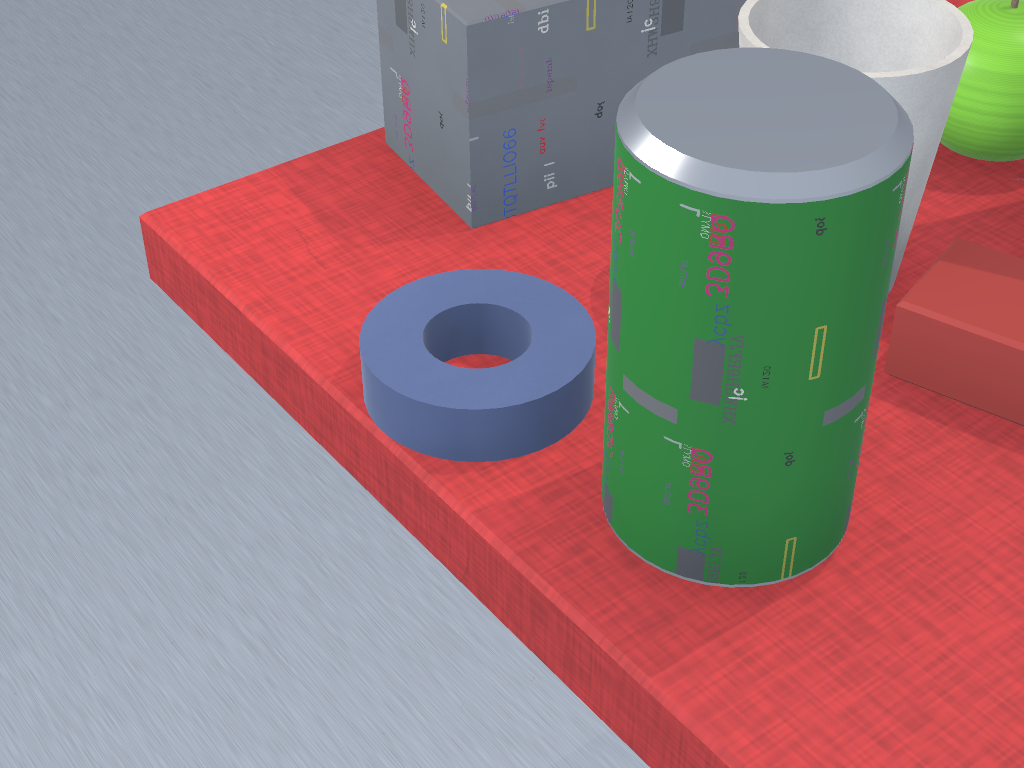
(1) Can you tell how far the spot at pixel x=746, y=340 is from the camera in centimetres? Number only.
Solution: 35.0
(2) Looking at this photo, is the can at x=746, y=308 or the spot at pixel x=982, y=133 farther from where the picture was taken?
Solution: spot at pixel x=982, y=133
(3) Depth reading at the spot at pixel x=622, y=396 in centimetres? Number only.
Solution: 38.4
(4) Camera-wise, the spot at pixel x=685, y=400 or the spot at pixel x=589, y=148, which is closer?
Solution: spot at pixel x=685, y=400
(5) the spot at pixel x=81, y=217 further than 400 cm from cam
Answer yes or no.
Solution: No.
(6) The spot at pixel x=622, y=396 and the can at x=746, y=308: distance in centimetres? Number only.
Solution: 5.0
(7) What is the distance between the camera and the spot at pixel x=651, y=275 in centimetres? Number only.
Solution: 35.4
